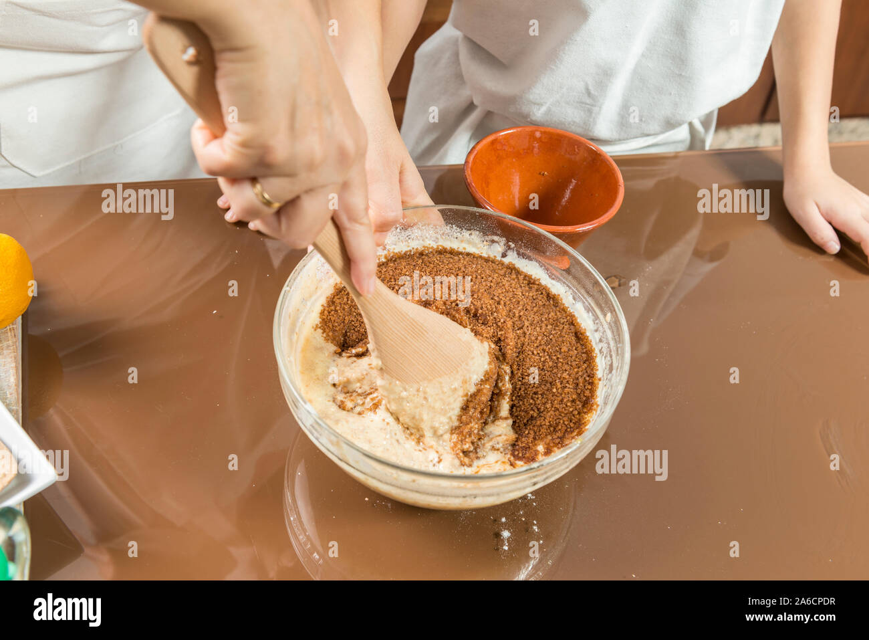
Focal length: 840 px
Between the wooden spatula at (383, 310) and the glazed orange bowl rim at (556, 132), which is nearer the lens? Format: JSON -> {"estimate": "wooden spatula"}
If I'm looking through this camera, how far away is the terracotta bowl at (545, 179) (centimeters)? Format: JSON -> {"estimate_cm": 64.7}
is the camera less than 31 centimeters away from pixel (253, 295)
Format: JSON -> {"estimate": false}
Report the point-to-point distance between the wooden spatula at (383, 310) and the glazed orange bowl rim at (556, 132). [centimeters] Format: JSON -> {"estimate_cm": 22.3}
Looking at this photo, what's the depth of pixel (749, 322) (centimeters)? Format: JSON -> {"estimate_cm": 62.4}
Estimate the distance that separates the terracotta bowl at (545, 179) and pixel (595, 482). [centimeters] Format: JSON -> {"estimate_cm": 23.7}
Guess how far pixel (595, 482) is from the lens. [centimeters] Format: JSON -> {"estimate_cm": 54.8}
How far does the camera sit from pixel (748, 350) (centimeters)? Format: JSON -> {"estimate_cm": 60.9}
